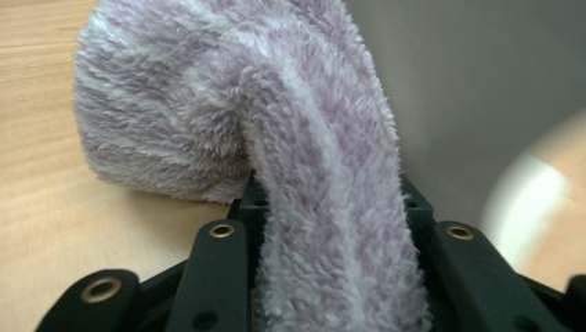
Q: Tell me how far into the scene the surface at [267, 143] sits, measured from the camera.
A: 0.079 metres
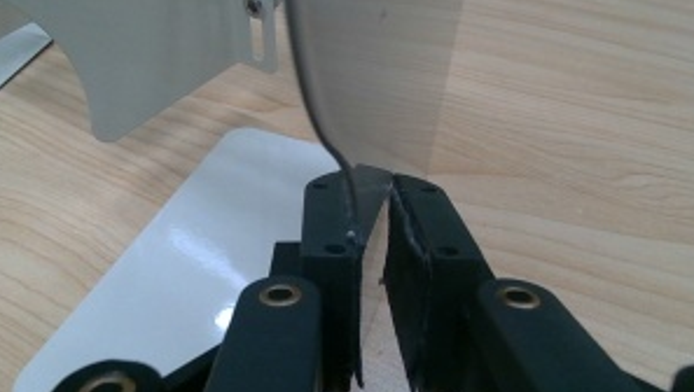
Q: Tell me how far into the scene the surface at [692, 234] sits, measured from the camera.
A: 0.194 metres
